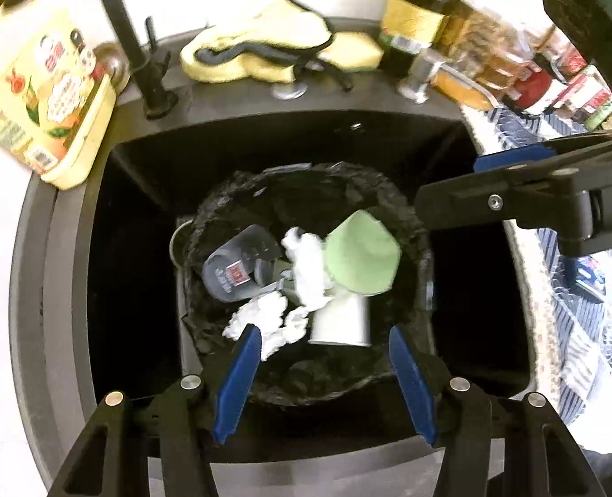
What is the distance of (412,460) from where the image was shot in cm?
15.9

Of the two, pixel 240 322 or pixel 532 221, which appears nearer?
pixel 532 221

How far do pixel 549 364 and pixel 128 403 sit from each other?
32.6cm

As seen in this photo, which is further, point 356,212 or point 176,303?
point 176,303

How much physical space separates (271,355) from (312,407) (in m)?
0.075

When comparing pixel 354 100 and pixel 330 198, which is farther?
pixel 330 198

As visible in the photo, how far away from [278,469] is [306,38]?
388 mm

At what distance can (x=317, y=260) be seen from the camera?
0.869 ft

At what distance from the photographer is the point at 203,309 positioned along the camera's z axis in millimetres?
259

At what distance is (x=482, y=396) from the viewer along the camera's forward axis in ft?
0.198

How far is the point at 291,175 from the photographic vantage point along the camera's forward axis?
0.290m

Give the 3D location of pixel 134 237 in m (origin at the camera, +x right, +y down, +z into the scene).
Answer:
(-0.203, -0.014, 0.283)

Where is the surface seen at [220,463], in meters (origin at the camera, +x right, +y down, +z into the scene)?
(-0.068, 0.160, 0.154)

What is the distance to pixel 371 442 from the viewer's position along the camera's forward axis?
6.67 inches

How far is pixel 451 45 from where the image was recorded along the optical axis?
21.4 centimetres

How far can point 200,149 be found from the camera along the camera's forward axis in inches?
10.80

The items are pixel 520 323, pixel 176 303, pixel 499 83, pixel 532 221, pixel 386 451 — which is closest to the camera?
pixel 532 221

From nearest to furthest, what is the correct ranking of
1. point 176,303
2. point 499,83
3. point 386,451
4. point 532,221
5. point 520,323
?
point 532,221 < point 386,451 < point 520,323 < point 499,83 < point 176,303

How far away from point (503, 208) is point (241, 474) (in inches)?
9.11

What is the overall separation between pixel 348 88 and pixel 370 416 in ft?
1.092

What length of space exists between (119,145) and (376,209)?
0.287 m

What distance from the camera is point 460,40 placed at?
20.0 centimetres

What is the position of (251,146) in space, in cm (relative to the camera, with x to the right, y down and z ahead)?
(-6.1, -11.1, 28.3)
